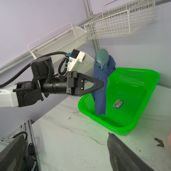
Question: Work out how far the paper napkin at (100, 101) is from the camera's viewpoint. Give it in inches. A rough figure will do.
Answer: approximately 12 inches

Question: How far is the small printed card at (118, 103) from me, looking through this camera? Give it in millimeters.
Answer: approximately 583 millimeters

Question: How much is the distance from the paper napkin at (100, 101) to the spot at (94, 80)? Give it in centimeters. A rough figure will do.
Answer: approximately 6 centimeters

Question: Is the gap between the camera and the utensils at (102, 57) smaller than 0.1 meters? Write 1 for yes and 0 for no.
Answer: 0

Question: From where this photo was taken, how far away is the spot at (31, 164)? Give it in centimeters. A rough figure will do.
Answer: approximately 40 centimeters

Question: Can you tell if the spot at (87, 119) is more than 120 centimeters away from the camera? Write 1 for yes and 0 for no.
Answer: 0

